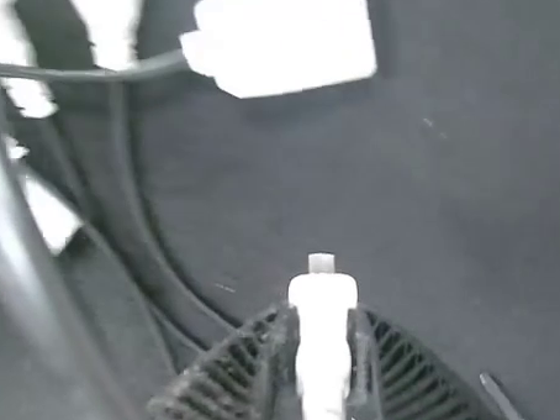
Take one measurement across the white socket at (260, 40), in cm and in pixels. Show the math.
Physical size ≈ 6.4 cm
Endpoints: (186, 55), (369, 18)
Size in the image = √((369 − 186)² + (55 − 18)²) = 187 px
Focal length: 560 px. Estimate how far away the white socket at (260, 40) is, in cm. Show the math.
Depth = focal length × physical size / size in the image = 560 × 6.4 / 187 = 19.2 cm
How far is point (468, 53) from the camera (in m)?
0.201
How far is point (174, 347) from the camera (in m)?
0.228
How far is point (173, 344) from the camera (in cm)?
22.8
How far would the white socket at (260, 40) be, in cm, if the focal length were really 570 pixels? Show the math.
Depth = focal length × physical size / size in the image = 570 × 6.4 / 187 = 19.5 cm
